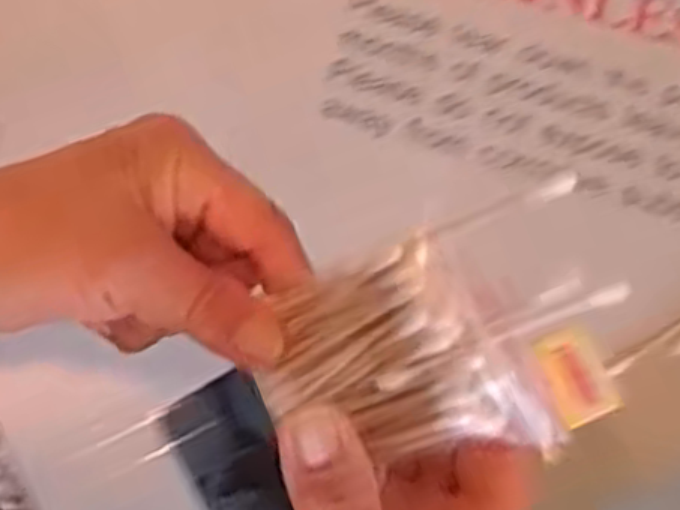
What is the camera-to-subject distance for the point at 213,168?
0.302 metres

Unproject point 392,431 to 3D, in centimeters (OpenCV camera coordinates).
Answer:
(1.3, 4.7, 27.8)

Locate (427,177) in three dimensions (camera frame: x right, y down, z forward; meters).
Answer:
(0.040, -0.037, 0.478)

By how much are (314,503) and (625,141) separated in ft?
1.011

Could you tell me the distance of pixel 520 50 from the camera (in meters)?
0.497

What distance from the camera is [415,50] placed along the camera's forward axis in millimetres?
490

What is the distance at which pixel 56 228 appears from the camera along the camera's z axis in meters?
0.278

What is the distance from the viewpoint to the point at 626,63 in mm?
502

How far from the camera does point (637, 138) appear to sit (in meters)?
0.497

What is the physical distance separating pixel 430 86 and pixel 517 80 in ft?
0.139

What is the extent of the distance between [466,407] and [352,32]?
267 millimetres

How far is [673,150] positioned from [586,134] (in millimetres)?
42

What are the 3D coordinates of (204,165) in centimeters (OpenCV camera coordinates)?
(-4.2, -2.7, 30.1)

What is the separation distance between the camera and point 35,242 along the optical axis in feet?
0.907

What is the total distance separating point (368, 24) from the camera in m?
0.487

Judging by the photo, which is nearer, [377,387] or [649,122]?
[377,387]

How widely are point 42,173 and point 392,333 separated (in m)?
0.114

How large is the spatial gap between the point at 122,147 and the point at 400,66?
220 mm

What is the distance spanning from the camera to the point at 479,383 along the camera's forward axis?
260mm
